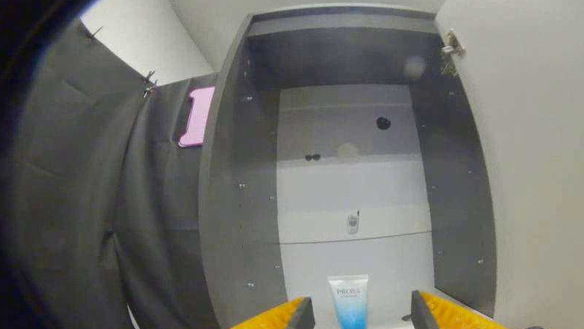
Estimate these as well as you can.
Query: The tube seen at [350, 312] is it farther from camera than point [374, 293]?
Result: no
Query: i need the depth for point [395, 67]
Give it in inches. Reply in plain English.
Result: Looking through the camera, point [395, 67] is about 20.1in away.
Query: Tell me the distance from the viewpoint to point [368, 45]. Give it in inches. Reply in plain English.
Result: Point [368, 45] sits 16.6in from the camera.
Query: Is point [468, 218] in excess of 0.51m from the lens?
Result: no
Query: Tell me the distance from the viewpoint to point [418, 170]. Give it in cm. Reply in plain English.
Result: From the viewpoint of this photo, point [418, 170] is 53.7cm away.
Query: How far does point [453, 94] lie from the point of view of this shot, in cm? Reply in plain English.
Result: Along the camera's viewing axis, point [453, 94] is 34.1cm out.
